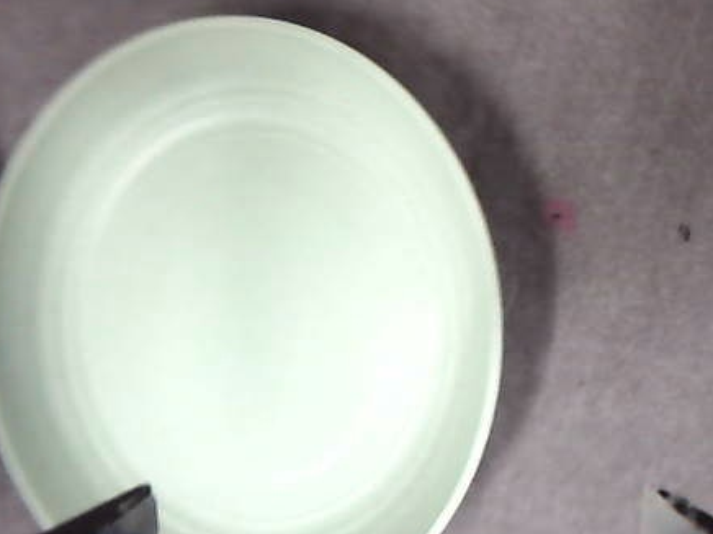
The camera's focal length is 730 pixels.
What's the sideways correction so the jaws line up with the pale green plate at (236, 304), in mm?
Left by 65 millimeters

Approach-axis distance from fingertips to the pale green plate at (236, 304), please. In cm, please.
Roughly 14.2 centimeters

